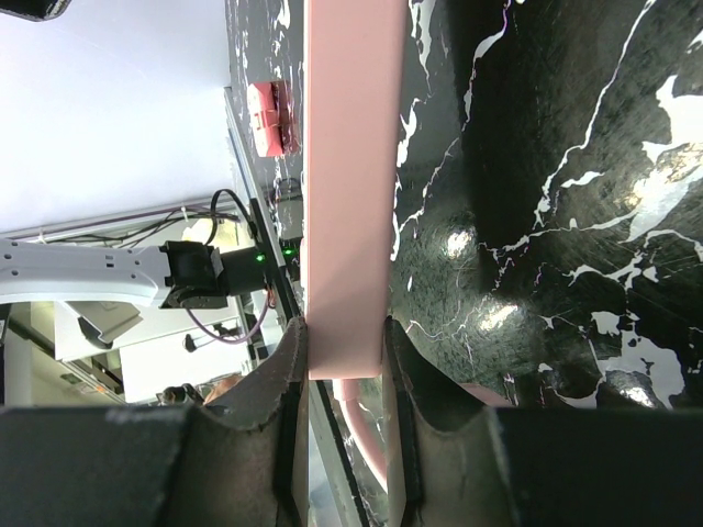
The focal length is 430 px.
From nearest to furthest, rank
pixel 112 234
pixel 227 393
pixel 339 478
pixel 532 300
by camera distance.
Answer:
pixel 227 393 → pixel 532 300 → pixel 339 478 → pixel 112 234

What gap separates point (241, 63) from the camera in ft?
1.629

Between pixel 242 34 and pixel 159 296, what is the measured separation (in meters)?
0.318

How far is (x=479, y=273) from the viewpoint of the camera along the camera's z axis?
0.500 ft

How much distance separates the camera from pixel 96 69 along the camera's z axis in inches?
23.33

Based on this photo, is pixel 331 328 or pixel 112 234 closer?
pixel 331 328

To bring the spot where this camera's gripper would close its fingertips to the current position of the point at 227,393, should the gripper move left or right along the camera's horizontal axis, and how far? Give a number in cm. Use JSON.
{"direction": "left", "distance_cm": 2.3}

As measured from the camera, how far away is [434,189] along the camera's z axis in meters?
0.168

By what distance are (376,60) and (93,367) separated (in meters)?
4.363

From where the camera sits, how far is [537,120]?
0.112 metres

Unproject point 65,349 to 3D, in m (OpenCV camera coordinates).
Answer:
(-1.503, 0.422, 2.202)

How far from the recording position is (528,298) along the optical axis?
13.1cm

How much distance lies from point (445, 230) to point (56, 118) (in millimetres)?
706

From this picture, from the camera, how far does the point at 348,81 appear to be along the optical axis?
0.376 feet

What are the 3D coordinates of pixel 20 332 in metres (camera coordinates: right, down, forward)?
(-2.746, 0.524, 3.480)

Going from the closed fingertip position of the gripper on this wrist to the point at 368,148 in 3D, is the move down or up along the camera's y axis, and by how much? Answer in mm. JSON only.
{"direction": "up", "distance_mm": 53}

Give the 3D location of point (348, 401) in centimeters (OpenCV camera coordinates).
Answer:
(-0.3, 5.1, 16.6)

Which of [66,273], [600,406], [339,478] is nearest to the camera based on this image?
[600,406]

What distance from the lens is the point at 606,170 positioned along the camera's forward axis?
0.317 ft

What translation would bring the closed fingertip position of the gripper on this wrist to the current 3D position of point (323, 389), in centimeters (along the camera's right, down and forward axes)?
(-3.5, 11.9, 34.3)

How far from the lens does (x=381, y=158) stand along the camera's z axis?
0.401 feet

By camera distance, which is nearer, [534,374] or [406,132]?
[534,374]

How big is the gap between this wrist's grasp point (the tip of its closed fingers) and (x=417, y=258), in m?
0.059

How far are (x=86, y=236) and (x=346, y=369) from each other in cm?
90.3

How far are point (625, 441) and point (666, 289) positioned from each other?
75 mm

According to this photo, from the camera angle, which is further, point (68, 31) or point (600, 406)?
point (68, 31)
